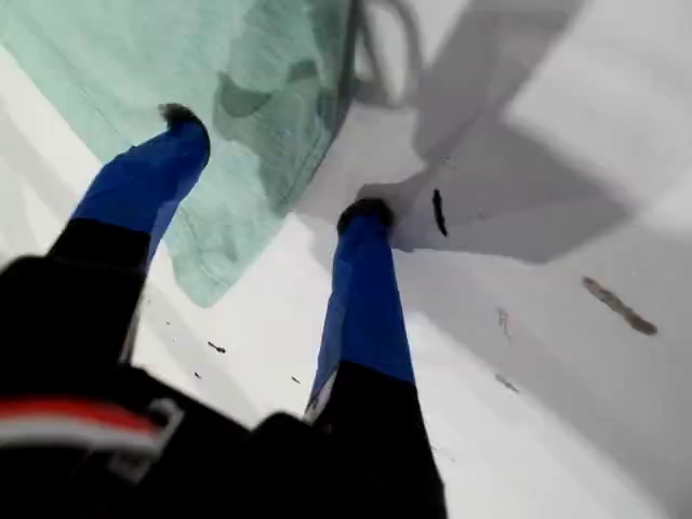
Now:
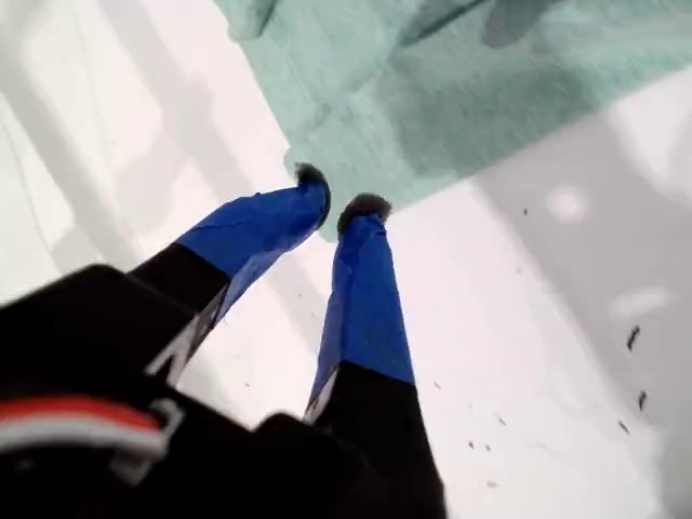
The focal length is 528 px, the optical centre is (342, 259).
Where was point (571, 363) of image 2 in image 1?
[444, 409]
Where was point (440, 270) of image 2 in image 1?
[254, 309]
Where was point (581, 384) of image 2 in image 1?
[470, 439]
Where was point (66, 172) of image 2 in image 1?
out of view
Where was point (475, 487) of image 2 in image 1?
out of view
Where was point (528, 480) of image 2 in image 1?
out of view
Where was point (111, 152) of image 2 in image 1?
out of view
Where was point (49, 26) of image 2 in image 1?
out of view
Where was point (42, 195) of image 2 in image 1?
out of view
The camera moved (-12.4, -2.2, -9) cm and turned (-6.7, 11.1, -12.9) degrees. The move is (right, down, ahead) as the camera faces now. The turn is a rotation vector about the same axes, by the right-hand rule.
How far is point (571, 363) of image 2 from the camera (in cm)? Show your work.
In image 1: (444, 409)
Lens distortion: small
Corrected for the turn = (444, 409) rotated by (6.7, -11.1, 12.9) degrees = (312, 350)
Shift in x = 312 - 571 = -259 px
Pixels from centre = 312 - 342 = -30 px
Depth = (focal length · move right - pixels from centre · move ahead) / shift = (528 · (-12.4) - (-30) · (-9)) / (-259) = (-6547.2 - 270) / (-259) = -6817.2 / (-259) = 26.3 cm
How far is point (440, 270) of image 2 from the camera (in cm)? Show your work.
In image 1: (254, 309)
Lens distortion: small
Corrected for the turn = (254, 309) rotated by (6.7, -11.1, 12.9) degrees = (142, 215)
Shift in x = 142 - 440 = -298 px
Pixels from centre = 142 - 342 = -200 px
Depth = (focal length · move right - pixels from centre · move ahead) / shift = (528 · (-12.4) - (-200) · (-9)) / (-298) = (-6547.2 - 1800) / (-298) = -8347.2 / (-298) = 28.0 cm
